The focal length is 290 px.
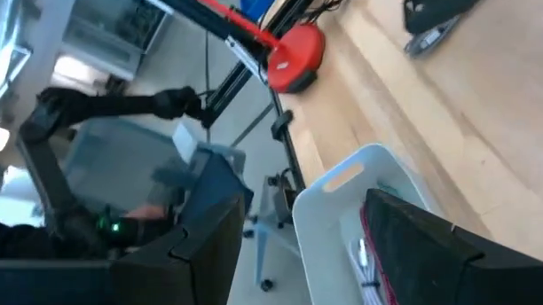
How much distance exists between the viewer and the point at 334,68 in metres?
0.497

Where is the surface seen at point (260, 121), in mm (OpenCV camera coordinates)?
(-91, -261, 2379)

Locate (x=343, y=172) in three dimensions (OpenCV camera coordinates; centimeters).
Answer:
(8.2, 2.3, 32.5)

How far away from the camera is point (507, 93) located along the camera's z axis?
0.275 meters

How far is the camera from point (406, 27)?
0.263m

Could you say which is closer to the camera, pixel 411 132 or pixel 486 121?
pixel 486 121

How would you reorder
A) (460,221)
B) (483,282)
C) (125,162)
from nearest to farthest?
1. (483,282)
2. (460,221)
3. (125,162)

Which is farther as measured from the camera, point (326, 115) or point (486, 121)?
point (326, 115)

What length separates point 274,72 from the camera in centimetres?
60.1

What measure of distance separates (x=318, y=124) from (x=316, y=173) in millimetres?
87

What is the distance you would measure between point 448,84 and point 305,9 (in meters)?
0.412

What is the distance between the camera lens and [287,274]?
1.606 meters

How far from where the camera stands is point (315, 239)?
339mm

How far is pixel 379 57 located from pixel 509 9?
0.512ft

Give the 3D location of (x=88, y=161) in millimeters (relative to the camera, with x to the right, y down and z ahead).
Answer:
(-833, 42, 1306)

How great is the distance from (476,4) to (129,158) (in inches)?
55.42

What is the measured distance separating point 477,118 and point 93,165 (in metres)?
1.460

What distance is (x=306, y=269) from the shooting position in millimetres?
300

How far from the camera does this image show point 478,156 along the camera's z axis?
27.9 cm

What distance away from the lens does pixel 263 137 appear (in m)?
2.263

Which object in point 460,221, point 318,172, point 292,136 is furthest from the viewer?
point 292,136

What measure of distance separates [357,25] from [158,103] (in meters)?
0.531

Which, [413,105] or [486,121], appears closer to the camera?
[486,121]
